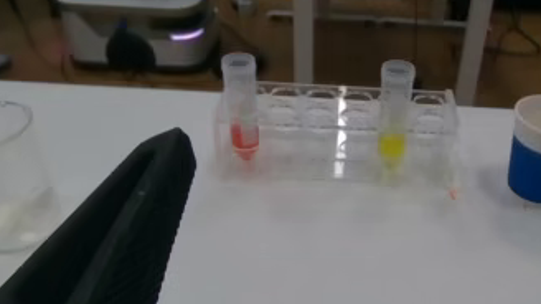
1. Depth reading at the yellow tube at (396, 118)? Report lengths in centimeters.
The camera is 50.2 cm from the yellow tube at (396, 118).
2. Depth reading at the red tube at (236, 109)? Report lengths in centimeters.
The camera is 52.6 cm from the red tube at (236, 109).
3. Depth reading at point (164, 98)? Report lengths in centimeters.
The camera is 70.8 cm from point (164, 98).
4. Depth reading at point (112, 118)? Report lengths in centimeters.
The camera is 67.5 cm from point (112, 118).
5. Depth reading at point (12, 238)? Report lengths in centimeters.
The camera is 48.7 cm from point (12, 238).
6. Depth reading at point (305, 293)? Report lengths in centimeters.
The camera is 43.5 cm from point (305, 293).
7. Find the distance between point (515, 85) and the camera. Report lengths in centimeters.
It's 219.8 cm away.
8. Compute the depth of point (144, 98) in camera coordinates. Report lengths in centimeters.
Its depth is about 71.0 cm.
